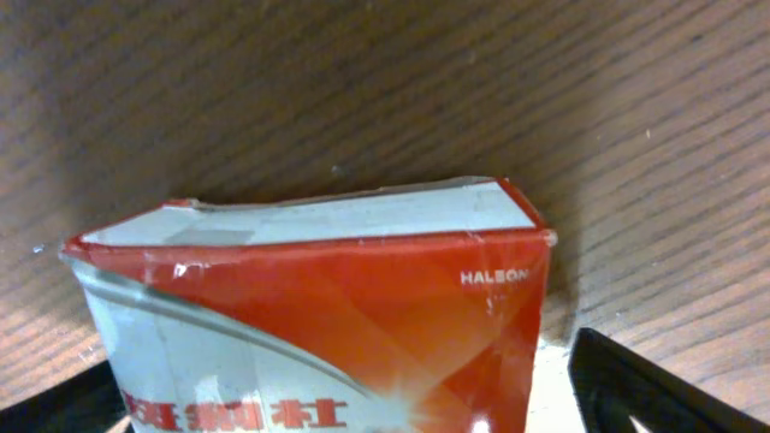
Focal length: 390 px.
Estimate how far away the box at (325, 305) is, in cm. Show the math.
True span ≈ 6.5 cm
Edges: (89, 305), (540, 305)
Span in the image = 540 - 89 = 451 px
Depth = focal length × true span / span in the image = 390 × 6.5 / 451 = 5.6 cm
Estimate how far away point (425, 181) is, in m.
0.081
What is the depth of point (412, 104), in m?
0.075
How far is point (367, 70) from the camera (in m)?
0.073
